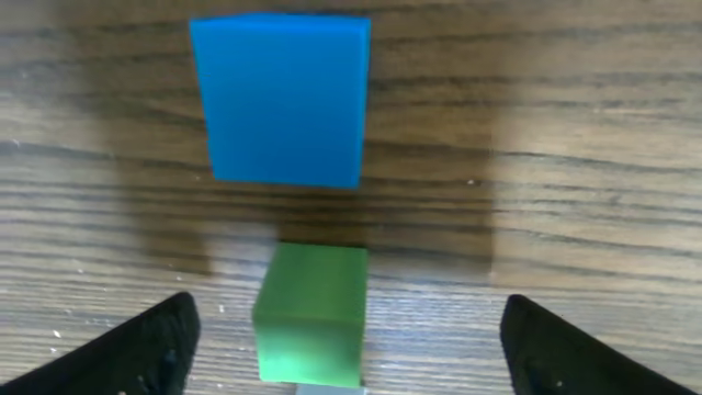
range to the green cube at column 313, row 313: 3.3 inches
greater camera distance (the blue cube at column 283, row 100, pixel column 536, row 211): pixel column 536, row 211
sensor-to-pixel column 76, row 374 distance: 2.4 inches
